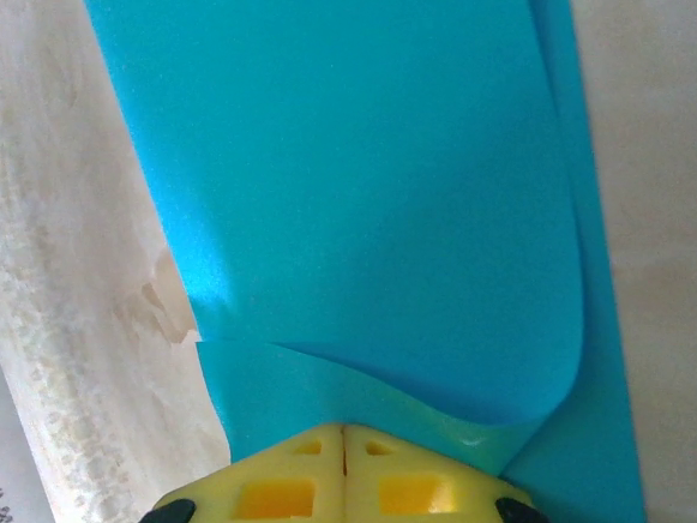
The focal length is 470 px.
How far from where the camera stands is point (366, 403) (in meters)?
0.08

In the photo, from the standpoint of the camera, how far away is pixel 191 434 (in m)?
0.15

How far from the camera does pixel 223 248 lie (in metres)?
0.10

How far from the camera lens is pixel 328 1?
0.211 feet

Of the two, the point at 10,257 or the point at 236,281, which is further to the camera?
the point at 10,257

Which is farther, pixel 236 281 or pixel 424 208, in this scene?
pixel 236 281

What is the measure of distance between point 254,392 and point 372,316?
4.8 cm

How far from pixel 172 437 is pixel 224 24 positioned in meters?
0.14

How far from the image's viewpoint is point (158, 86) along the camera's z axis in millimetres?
99

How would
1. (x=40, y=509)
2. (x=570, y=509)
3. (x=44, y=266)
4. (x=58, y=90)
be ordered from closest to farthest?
(x=570, y=509), (x=58, y=90), (x=44, y=266), (x=40, y=509)

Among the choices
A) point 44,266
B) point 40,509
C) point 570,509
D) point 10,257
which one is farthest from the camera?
point 40,509

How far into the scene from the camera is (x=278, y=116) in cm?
7.7

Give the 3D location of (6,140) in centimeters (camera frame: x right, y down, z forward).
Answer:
(-17.2, -6.1, 23.4)

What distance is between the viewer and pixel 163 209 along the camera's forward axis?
116 mm

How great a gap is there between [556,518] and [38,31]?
0.20 meters

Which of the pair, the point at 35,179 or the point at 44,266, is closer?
the point at 35,179

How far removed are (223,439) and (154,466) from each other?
8.2cm

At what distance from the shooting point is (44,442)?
423 millimetres

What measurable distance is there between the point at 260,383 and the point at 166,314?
53mm

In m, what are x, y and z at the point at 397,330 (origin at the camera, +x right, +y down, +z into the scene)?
(0.008, 0.011, 0.073)

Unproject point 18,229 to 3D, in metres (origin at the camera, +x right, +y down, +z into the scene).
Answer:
(-0.191, -0.018, 0.268)

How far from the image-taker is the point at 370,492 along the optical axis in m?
0.07
